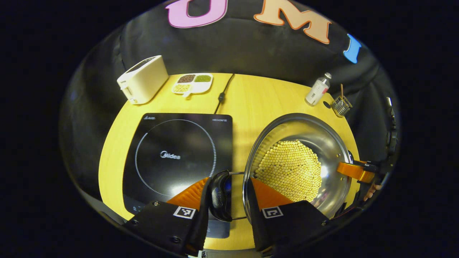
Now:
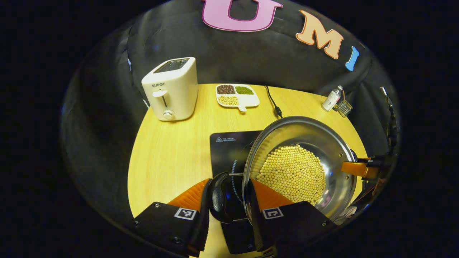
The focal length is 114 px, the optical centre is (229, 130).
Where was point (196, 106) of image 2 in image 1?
[157, 93]
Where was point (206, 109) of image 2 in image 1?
[163, 95]
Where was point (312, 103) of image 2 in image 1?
[291, 93]
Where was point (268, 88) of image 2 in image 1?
[235, 75]
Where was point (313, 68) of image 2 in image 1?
[294, 53]
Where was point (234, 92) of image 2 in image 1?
[191, 80]
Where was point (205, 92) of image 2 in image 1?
[170, 82]
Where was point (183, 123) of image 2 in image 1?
[144, 106]
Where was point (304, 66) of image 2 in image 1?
[280, 51]
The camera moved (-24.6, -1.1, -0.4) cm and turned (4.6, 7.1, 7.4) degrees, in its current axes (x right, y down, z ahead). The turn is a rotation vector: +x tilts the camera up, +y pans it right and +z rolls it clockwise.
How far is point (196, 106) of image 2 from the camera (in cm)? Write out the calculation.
Match in image 1: (157, 93)
Lens distortion: too large to triangulate
Depth by eye ≈ 35.7 cm
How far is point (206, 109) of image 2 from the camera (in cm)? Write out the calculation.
Match in image 1: (163, 95)
Lens distortion: too large to triangulate
Depth by eye ≈ 35.4 cm
